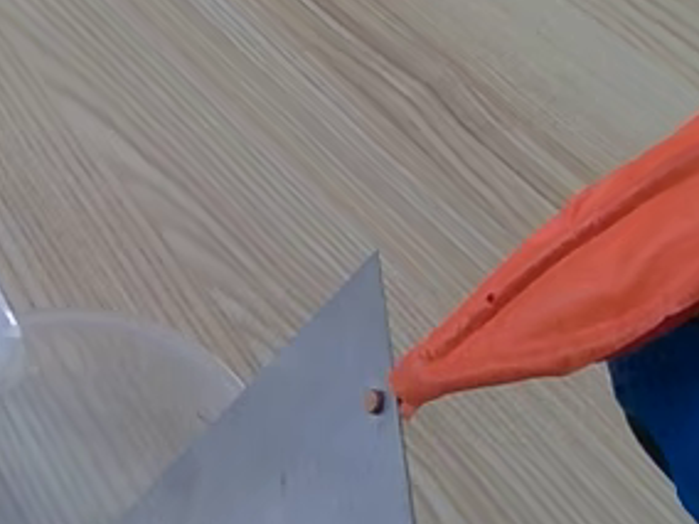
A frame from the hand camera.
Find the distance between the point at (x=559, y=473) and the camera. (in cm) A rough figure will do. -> 25 cm
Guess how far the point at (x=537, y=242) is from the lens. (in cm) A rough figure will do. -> 11 cm
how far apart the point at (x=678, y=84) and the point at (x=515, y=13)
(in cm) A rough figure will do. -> 6 cm
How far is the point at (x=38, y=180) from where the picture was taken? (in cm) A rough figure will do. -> 32 cm
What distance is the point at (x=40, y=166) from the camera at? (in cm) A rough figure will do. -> 32 cm
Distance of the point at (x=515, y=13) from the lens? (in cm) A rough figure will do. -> 35 cm
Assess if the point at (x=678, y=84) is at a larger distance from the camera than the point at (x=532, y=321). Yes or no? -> Yes
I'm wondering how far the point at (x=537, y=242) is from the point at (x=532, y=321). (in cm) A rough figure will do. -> 1 cm
